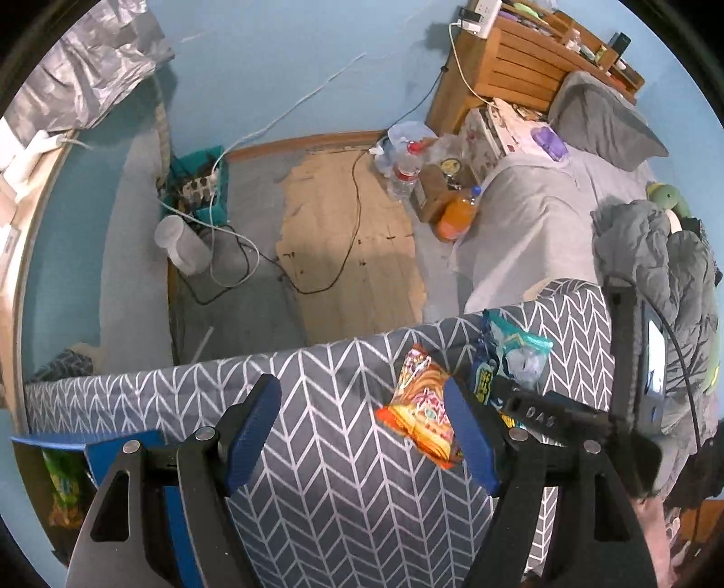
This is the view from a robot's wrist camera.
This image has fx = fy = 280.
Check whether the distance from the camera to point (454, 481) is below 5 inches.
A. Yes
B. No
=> B
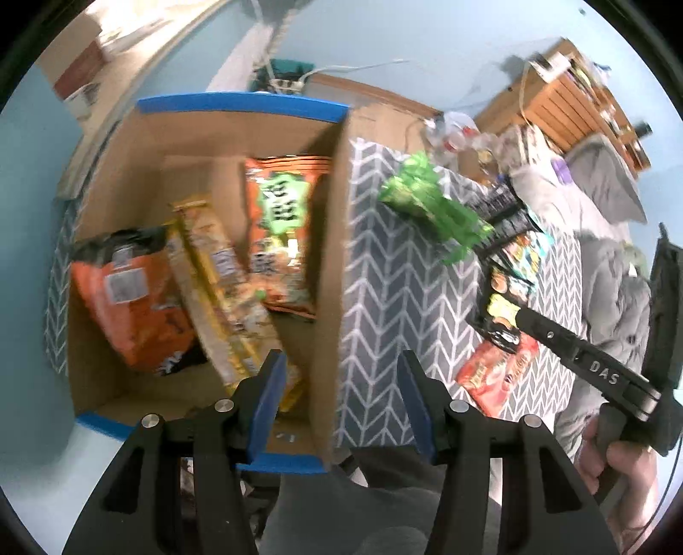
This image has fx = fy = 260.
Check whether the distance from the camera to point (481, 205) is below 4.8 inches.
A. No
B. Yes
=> A
